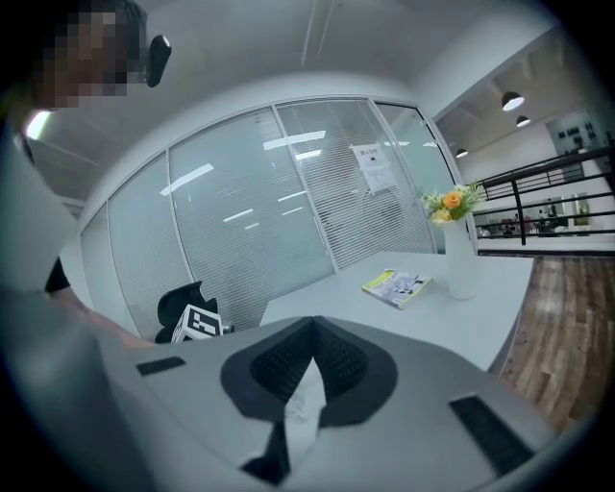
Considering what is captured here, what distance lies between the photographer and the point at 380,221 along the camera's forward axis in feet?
3.876

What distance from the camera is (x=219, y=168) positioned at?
1001mm

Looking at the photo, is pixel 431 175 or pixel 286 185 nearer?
pixel 286 185

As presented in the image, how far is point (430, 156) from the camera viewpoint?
137.6cm

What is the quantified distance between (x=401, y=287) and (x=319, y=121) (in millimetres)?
1500

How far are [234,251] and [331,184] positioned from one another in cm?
91.8

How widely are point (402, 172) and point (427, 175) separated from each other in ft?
1.531

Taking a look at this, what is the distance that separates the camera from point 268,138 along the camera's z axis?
1.057 meters

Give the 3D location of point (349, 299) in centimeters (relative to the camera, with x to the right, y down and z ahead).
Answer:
(17.6, 25.2, 63.7)

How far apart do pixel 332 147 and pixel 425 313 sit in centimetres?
133.8

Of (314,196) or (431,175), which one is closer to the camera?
(314,196)

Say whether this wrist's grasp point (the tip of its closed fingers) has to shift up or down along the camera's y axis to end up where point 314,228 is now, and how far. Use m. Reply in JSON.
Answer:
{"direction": "up", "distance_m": 0.183}

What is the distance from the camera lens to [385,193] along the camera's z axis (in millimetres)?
1198

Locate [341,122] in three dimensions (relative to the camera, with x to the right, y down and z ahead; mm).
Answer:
(298, -1205, 1157)

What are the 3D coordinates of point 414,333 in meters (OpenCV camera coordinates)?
(0.267, 0.229, 0.292)

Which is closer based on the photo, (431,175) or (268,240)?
(268,240)

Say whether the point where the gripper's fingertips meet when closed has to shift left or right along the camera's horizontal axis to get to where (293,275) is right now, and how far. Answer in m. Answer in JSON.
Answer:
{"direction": "left", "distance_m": 0.127}

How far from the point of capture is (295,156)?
1.084m

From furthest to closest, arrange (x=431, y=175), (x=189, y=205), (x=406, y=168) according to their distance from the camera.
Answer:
(x=431, y=175) → (x=406, y=168) → (x=189, y=205)

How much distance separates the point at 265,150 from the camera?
1.053 m

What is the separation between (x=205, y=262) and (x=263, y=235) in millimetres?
525

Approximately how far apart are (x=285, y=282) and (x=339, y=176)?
0.963 m

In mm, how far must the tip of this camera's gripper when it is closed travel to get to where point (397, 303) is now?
466

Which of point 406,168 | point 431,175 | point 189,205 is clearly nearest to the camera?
point 189,205

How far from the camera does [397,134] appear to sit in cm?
129.2

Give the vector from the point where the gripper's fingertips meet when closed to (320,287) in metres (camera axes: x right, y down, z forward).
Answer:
(0.068, 0.229, 0.825)

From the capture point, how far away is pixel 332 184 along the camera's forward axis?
3.686 ft
